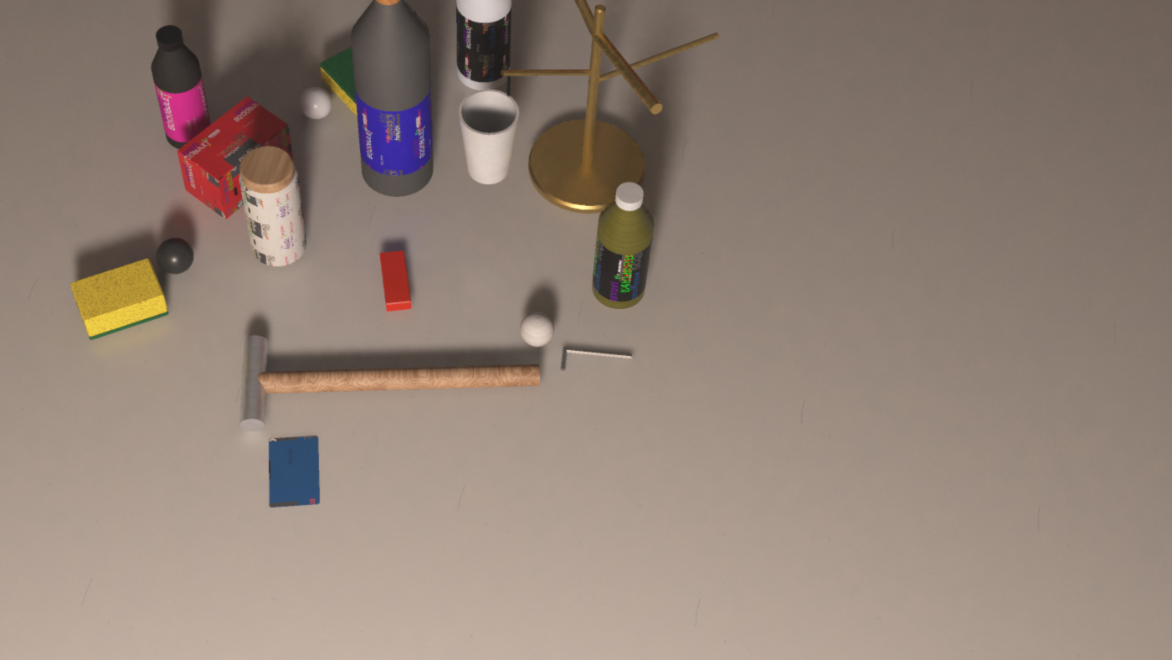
The vector from the cup at (488, 133) to the hammer at (362, 379) has a length of thirty-one centimetres.
Straight-line distance, the card at (294, 471) to the ball at (537, 329): thirty-one centimetres.
The camera is separated from the ball at (537, 329) by one hundred ninety-six centimetres.
In this image, the depth of the card at (294, 471) is roughly one hundred eighty-eight centimetres.
